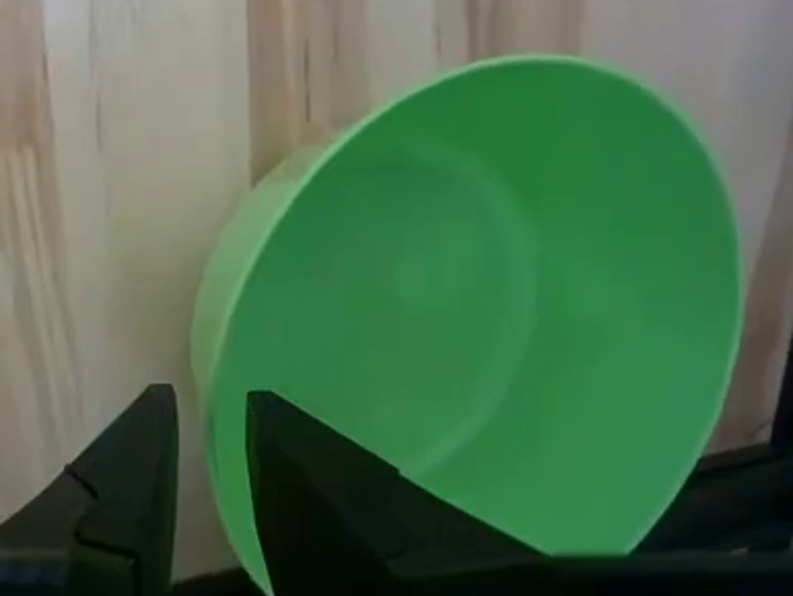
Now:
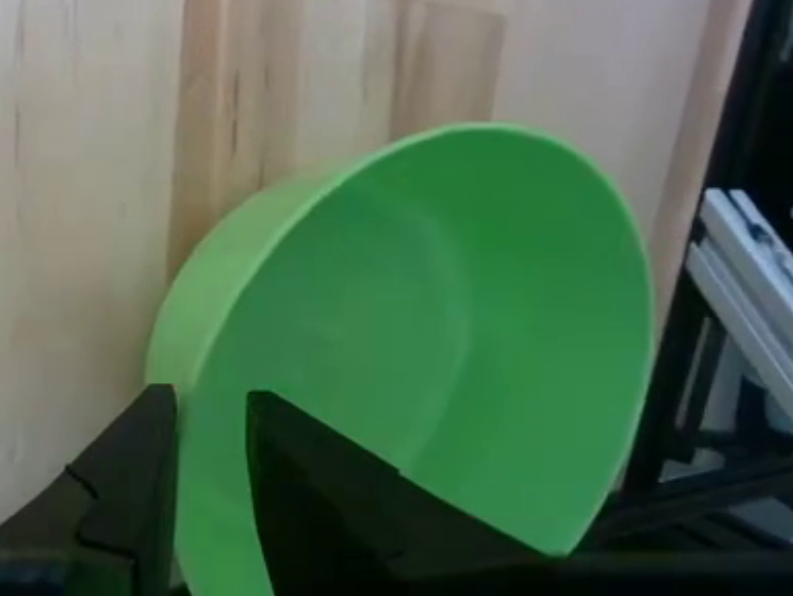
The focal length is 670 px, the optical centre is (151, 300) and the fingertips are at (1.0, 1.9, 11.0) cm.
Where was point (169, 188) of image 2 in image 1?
[247, 160]
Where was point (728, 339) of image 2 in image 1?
out of view
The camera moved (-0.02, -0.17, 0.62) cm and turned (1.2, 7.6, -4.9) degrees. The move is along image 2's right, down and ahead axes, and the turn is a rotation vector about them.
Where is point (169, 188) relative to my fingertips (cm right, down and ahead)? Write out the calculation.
Same point in image 1: (247, 160)
Lens distortion: small
Corrected for the turn = (247, 160) rotated by (-1.2, -7.6, 4.9) degrees = (168, 181)
Shift in y = 181 - 188 = -7 px, too small to triangulate
Estimated depth ≈ 14.9 cm
Right of the camera = (x - centre x) · depth / focal length = (169 - 151) · 14.9 / 670 = 0.4 cm
Down from the camera = (y - centre y) · depth / focal length = (188 - 300) · 14.9 / 670 = -2.5 cm
From the fingertips = (right, down, depth) - fingertips = (0.4, -2.5, 14.9) - (1.0, 1.9, 11.0) = (-0.6, -4.4, 3.9) cm
Between the fingers? no
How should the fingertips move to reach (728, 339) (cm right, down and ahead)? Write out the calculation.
Same point in image 1: out of view, so can't triangulate
Estimated depth ≈ 22.4 cm
Right of the camera ≈ 19.6 cm
Down from the camera ≈ 1.3 cm
From the fingertips = (right, down, depth) - fingertips = (19.6, 1.3, 22.4) - (1.0, 1.9, 11.0) = (18.6, -0.6, 11.4) cm
Between the fingers? no
